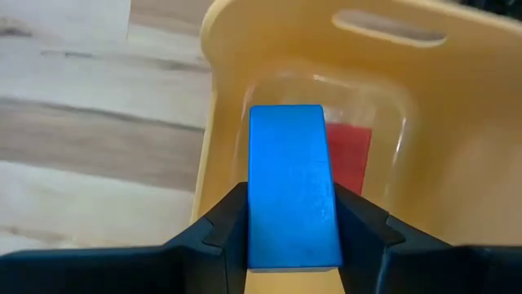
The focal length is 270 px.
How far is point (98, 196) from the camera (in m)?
0.176
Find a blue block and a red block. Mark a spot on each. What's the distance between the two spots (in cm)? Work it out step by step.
Blue block: pixel (291, 187), depth ≈ 9.0 cm
Red block: pixel (349, 147), depth ≈ 16.1 cm
Offset across the image ≈ 4.4 cm
Depth offset = 16.1 − 9.0 = 7.1 cm
Straight-line distance = √(offset across the image² + depth offset²) = √(4.4² + 7.1²) = 8.4 cm
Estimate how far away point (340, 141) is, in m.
0.160
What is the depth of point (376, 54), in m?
0.137
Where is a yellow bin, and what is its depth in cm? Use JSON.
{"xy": [424, 98], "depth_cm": 15.4}
